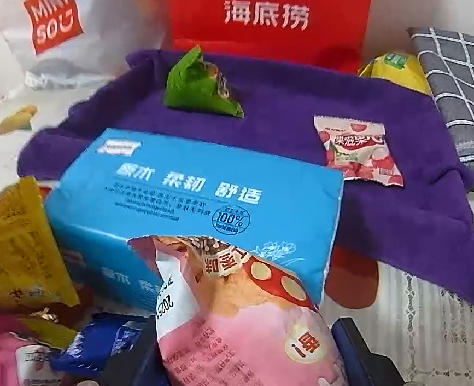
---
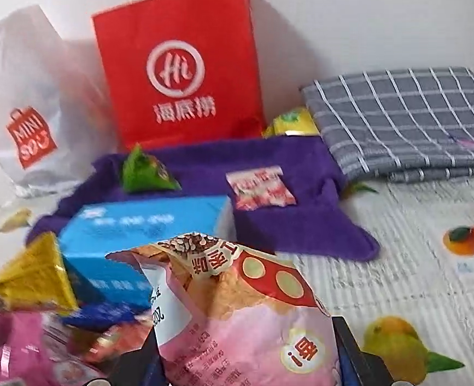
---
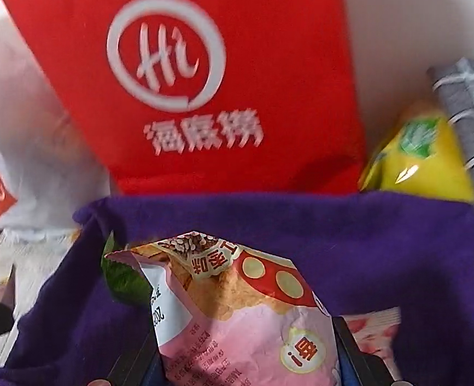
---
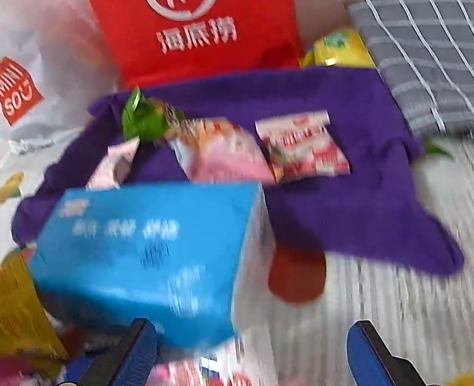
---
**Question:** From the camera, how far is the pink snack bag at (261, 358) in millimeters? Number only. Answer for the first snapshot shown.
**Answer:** 85

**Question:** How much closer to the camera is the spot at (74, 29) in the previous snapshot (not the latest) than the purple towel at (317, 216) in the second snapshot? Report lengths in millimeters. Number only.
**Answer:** 92

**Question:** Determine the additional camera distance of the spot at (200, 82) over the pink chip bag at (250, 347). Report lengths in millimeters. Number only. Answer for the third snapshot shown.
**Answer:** 130

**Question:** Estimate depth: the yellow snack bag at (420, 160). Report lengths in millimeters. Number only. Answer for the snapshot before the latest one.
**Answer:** 219

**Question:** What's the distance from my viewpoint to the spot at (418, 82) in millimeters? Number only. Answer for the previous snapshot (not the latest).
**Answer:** 268

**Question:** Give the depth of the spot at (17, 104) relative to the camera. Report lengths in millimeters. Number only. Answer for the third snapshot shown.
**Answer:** 268

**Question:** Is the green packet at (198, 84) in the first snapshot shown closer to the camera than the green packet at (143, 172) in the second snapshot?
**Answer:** Yep

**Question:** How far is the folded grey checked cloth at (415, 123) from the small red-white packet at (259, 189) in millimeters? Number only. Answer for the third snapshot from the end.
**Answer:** 275

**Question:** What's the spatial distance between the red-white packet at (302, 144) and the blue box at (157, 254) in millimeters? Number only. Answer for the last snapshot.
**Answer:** 159

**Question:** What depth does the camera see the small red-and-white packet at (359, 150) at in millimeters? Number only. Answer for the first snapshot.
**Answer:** 259

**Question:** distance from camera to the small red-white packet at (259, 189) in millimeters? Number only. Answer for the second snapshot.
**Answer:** 382

